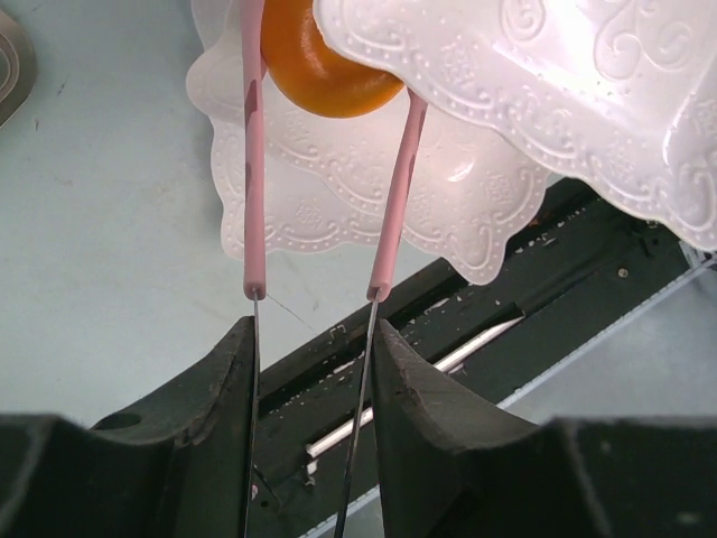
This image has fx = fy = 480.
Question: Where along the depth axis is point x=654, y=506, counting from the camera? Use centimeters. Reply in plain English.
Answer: The photo places point x=654, y=506 at a depth of 3.2 cm.

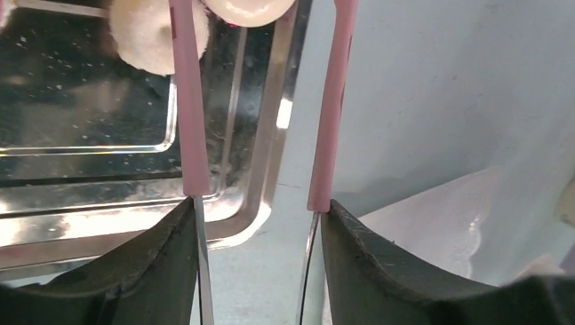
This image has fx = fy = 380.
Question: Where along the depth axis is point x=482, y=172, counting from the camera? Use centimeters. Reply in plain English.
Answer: The photo places point x=482, y=172 at a depth of 49.0 cm.

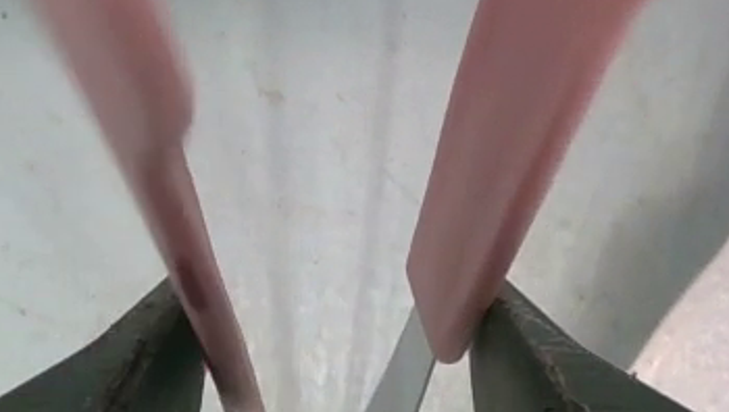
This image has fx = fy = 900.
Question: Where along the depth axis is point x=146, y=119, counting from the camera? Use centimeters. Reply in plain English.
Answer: The photo places point x=146, y=119 at a depth of 20.9 cm.

